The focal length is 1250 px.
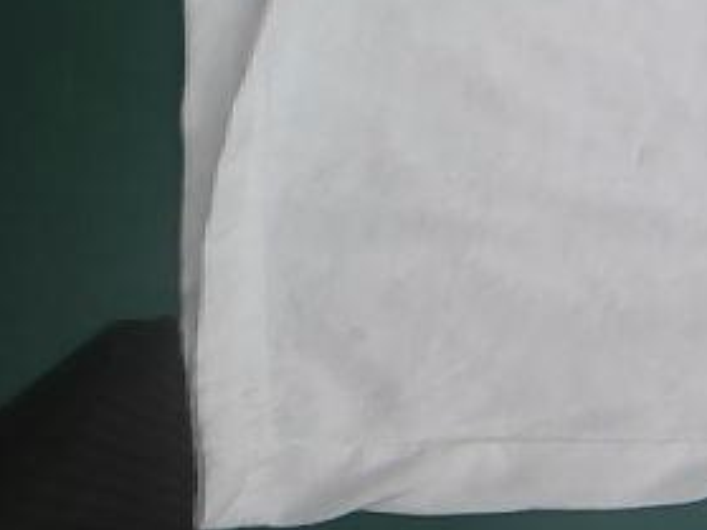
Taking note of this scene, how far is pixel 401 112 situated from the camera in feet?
1.091

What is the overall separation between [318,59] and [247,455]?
102 mm

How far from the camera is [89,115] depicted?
342 millimetres

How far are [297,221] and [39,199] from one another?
0.068m

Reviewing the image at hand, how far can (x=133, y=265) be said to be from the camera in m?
0.341

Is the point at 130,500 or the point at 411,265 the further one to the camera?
the point at 411,265

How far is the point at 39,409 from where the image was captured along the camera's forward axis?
10.6 cm

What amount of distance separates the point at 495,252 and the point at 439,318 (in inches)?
0.88

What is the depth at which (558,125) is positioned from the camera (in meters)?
0.330

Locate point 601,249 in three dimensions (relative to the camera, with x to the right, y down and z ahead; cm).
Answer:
(6.5, -0.3, 32.8)

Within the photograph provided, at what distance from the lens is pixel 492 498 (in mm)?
337

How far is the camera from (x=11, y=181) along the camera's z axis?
0.342 meters

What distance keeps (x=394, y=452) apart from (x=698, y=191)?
4.12 inches

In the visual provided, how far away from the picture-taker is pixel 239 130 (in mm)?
326

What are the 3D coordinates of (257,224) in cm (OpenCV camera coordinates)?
(-2.4, -1.1, 32.7)

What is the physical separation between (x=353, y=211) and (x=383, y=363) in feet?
0.131

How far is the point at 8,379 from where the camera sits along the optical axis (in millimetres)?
341

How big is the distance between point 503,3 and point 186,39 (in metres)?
0.085

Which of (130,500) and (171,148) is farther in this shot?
(171,148)

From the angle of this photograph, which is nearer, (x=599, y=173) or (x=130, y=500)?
(x=130, y=500)

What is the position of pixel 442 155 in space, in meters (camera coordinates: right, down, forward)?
(0.023, -0.028, 0.332)
